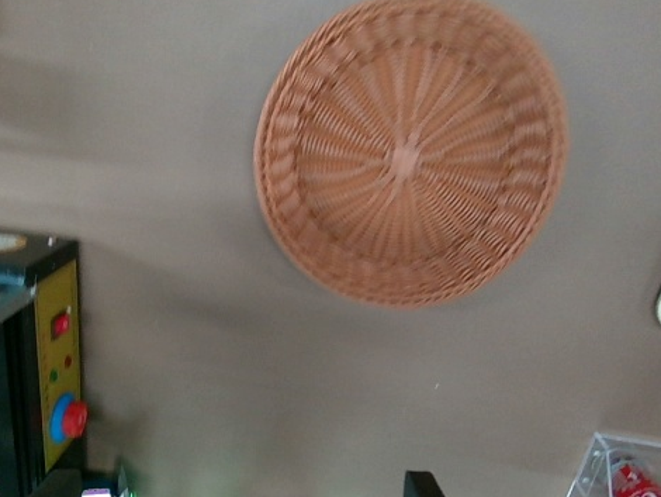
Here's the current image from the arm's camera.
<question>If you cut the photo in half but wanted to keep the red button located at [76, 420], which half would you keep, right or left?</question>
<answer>left</answer>
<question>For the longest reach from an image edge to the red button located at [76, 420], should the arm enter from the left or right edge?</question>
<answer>right</answer>
